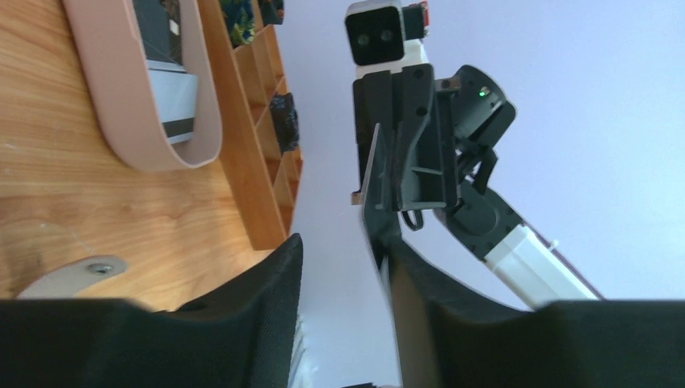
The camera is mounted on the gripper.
Q1. Is the spot at (561, 131) nearer than 60 in to the camera or not?
A1. Yes

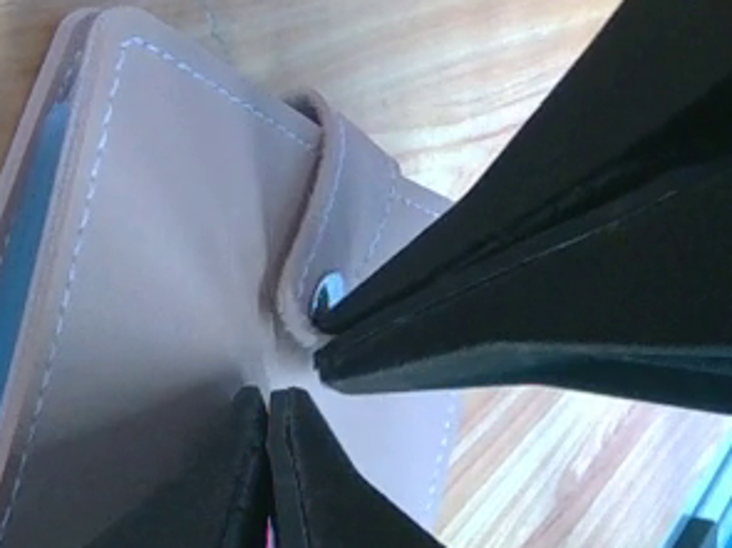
Q2. Is the spot at (58, 395) nearer than 2 in to the camera or not?
A2. No

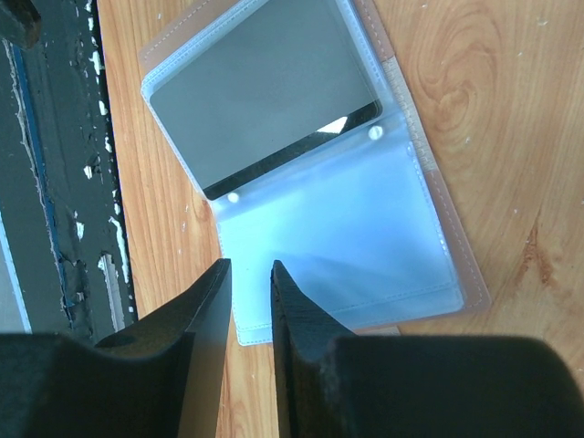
Q3. Is the spot at (580, 74) nearer than 12 in to the camera or not?
A3. Yes

